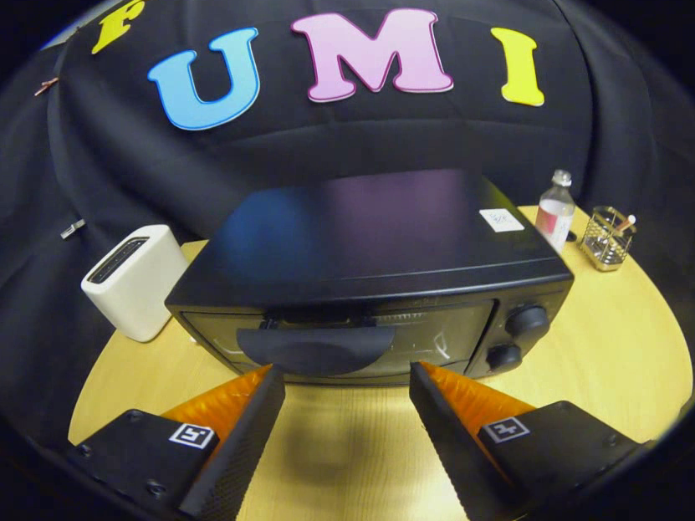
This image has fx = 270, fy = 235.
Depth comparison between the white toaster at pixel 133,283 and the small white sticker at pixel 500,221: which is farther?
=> white toaster
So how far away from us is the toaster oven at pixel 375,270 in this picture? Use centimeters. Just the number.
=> 17.7
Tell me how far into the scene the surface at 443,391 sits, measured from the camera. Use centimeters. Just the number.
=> 11.1
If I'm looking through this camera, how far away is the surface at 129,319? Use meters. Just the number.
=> 0.334
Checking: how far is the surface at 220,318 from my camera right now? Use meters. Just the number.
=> 0.181
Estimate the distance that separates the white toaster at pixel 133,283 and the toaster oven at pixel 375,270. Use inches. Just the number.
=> 16.1
